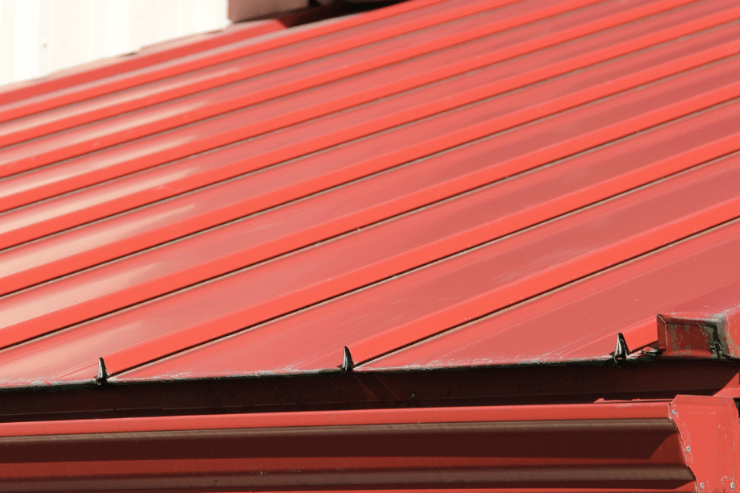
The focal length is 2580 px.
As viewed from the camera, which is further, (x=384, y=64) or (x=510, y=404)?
(x=384, y=64)

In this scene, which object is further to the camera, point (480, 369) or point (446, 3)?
point (446, 3)

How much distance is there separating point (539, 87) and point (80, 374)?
3721mm

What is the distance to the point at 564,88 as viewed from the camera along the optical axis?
819 cm

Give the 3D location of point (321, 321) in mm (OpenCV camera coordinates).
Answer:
(-96, 146, 5066)

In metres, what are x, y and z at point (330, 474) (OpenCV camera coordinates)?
(-0.07, 0.38, 4.35)

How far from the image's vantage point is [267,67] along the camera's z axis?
9.79m

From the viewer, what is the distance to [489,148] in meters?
7.20

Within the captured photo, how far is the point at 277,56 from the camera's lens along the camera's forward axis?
396 inches

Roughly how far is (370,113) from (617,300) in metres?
3.88

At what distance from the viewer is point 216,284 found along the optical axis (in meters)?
5.79

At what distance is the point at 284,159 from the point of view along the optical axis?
7.62 m

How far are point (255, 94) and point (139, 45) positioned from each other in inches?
69.9

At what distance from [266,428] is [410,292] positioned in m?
0.86

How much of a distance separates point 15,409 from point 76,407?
142 mm

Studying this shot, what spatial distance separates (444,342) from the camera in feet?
14.7

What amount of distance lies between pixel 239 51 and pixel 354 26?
64cm

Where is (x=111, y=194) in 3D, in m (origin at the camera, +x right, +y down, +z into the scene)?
(-0.75, -0.15, 7.49)

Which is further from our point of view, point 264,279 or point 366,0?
point 366,0

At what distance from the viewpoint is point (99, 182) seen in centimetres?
777

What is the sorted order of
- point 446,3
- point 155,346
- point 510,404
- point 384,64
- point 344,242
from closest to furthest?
point 510,404 → point 155,346 → point 344,242 → point 384,64 → point 446,3

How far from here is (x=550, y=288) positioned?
15.8 feet

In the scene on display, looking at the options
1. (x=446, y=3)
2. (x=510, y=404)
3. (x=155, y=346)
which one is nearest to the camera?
(x=510, y=404)
